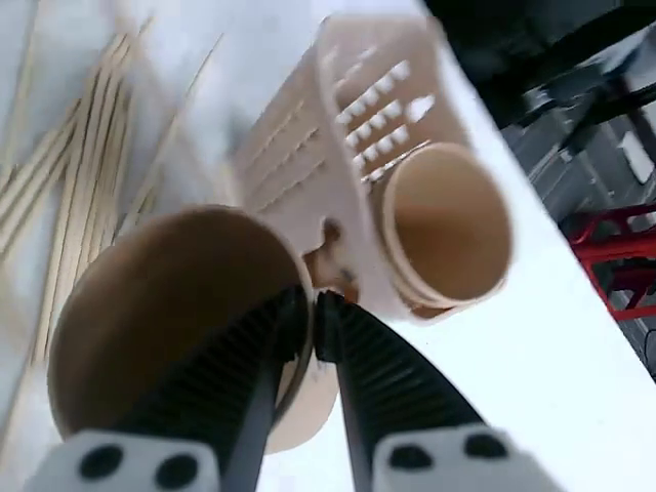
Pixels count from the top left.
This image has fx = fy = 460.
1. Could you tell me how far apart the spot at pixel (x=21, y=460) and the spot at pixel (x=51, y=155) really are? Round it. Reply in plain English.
Just about 17 cm.
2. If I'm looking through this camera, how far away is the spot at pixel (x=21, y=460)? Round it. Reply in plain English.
Depth: 25 cm.
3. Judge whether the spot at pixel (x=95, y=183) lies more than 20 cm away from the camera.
Yes.
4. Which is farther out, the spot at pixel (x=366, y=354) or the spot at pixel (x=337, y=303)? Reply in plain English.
Looks like the spot at pixel (x=337, y=303).
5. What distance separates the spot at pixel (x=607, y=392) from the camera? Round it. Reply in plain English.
50 cm, roughly.
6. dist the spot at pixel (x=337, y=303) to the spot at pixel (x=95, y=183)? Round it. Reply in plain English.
Roughly 22 cm in a straight line.
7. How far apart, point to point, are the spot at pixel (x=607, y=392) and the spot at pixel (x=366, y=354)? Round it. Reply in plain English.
I get 49 cm.
